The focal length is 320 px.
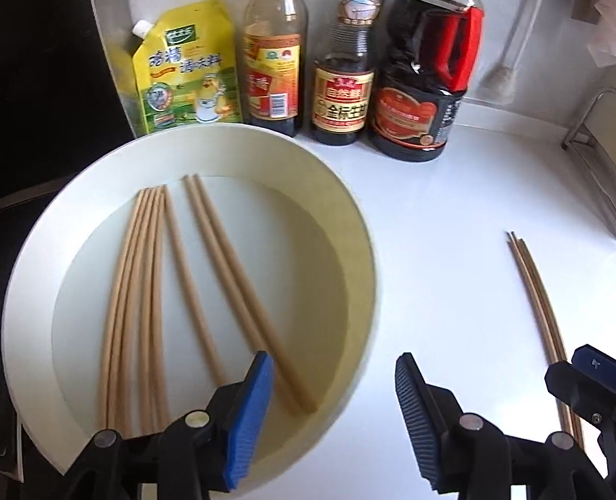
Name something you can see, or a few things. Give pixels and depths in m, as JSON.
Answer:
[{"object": "yellow pouch", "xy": [185, 71], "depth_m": 0.320}, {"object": "white bowl", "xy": [360, 263], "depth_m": 0.211}]

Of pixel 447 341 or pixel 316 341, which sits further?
pixel 447 341

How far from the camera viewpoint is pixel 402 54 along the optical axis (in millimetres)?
271

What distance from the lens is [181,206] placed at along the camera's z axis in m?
0.28

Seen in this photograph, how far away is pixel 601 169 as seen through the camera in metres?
0.37

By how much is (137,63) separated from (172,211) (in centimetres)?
20.5

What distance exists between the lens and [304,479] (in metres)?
0.18

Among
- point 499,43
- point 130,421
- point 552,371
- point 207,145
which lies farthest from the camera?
point 499,43

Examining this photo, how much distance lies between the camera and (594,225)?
12.80 inches

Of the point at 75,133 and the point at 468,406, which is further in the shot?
the point at 75,133

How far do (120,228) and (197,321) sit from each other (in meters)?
0.13

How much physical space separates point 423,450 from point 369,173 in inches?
12.26

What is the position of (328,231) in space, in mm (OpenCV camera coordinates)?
(17, -15, 261)

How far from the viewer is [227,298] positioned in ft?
0.76

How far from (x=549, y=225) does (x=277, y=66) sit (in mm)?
365

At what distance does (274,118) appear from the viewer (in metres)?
0.34

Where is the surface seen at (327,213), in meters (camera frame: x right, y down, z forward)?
(0.015, -0.029, 0.251)

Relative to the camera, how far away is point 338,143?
36.5 cm
